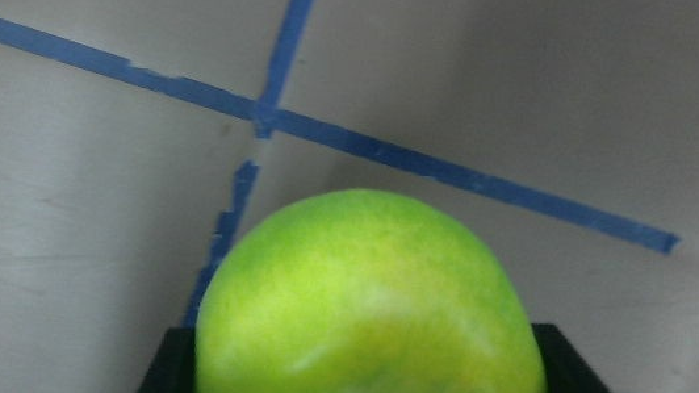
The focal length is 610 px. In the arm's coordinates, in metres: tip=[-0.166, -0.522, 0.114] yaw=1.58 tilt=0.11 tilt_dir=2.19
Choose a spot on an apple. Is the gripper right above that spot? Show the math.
Apple: at (360, 317)
Where the gripper would land: (356, 344)
Gap right in the image ≈ -0.006 m
Gap up in the image ≈ 0.024 m
Image right, in the arm's axes = (cos(yaw), sin(yaw)) = (cos(1.58), sin(1.58)) = (-0.009, 1.000)
Image up, in the arm's axes = (-sin(yaw), cos(yaw)) = (-1.000, -0.009)
Move = gap right × image right + gap up × image up = -0.006 × (-0.009, 1.000) + 0.024 × (-1.000, -0.009) = (-0.024, -0.006) m
Goal = tip + move = (-0.166, -0.522) + (-0.024, -0.006) = (-0.190, -0.528) m
Length of the move = √((-0.024)² + (-0.006)²) = 0.025 m
Lined up (within 0.02 m)? 0.025 ≥ 0.02, so no
